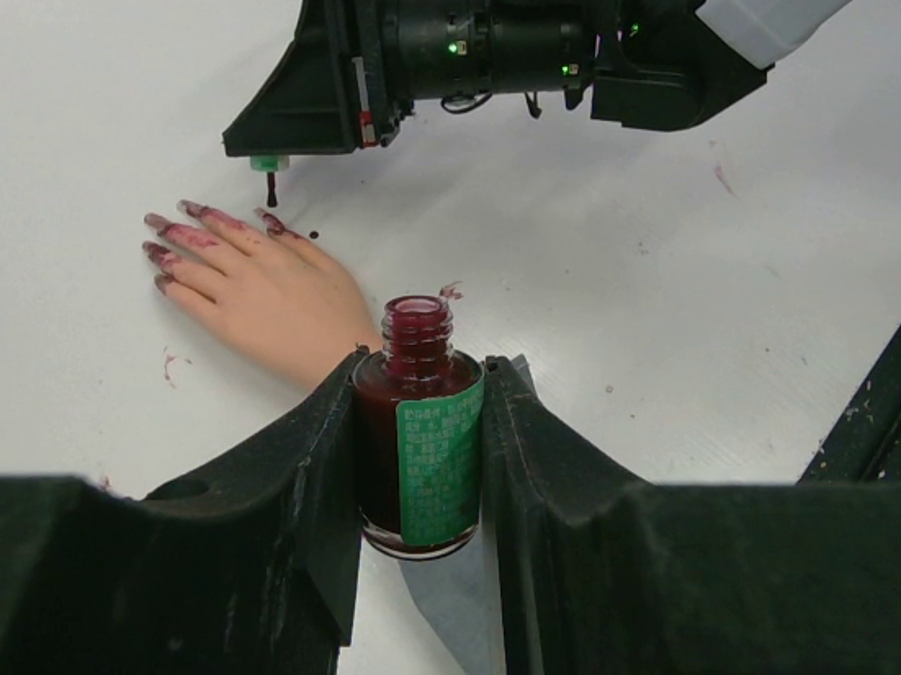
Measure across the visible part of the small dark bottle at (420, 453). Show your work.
Real span ≈ 4.8 cm
Endpoints: (415, 296), (425, 559)
Span in pixels = sqrt((425 - 415)^2 + (559 - 296)^2) = 263 px
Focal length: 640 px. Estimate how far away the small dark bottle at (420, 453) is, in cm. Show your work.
Depth = focal length * real span / span in pixels = 640 * 4.8 / 263 = 11.7 cm
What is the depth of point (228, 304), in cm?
36.2
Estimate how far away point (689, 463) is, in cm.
37.9
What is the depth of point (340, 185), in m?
0.45
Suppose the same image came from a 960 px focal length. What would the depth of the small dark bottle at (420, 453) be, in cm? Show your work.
Depth = focal length * real span / span in pixels = 960 * 4.8 / 263 = 17.5 cm
